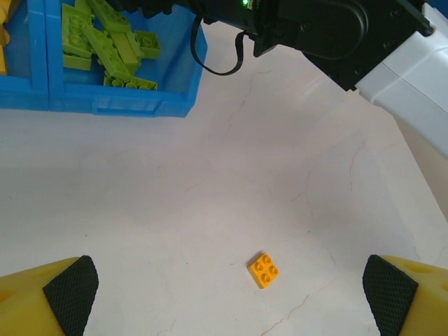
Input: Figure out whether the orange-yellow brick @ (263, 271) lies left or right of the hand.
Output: right
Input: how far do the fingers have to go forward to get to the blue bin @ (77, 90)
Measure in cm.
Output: 20.2
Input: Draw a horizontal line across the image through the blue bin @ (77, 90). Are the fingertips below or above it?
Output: below
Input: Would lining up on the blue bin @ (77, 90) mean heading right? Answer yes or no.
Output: no
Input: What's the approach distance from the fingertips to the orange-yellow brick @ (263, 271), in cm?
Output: 18.2
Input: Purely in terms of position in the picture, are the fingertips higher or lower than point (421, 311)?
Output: higher
